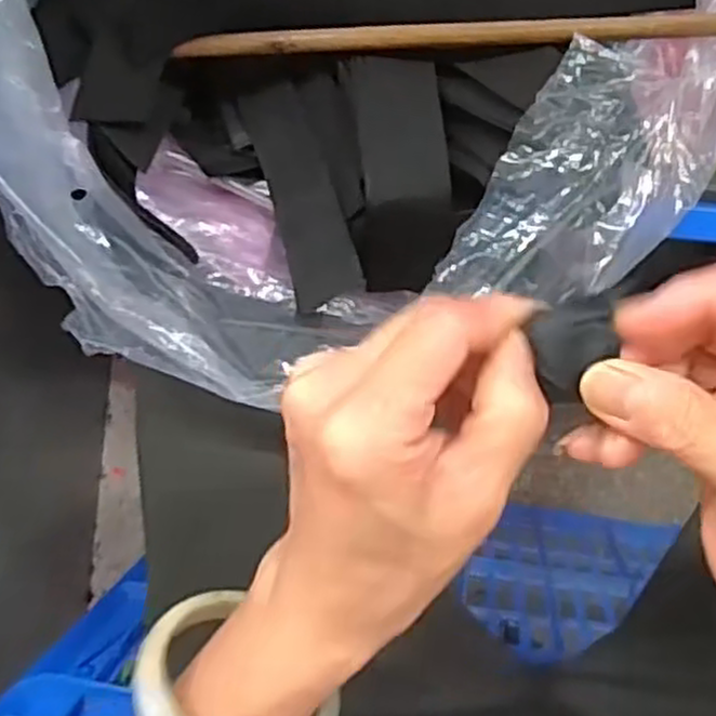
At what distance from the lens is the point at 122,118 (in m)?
0.447

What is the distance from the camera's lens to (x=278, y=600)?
264mm

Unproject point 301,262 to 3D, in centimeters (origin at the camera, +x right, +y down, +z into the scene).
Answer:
(-3.0, -5.8, 45.6)

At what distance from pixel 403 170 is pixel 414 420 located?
0.229m

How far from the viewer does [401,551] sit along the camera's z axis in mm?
231

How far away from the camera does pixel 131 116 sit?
17.69 inches

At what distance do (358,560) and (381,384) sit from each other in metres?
0.052

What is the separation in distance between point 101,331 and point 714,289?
29.3cm

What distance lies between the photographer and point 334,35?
16.51 inches

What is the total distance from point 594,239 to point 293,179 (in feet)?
0.595

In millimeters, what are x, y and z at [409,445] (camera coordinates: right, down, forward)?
(15, 21, 219)

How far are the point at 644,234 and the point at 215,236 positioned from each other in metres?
0.240

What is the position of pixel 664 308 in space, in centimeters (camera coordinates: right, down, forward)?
(8.9, -1.5, 22.1)

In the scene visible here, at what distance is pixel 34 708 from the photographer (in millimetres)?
589

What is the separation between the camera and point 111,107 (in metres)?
0.441

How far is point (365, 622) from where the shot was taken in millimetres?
246

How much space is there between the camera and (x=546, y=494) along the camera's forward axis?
3.192 feet
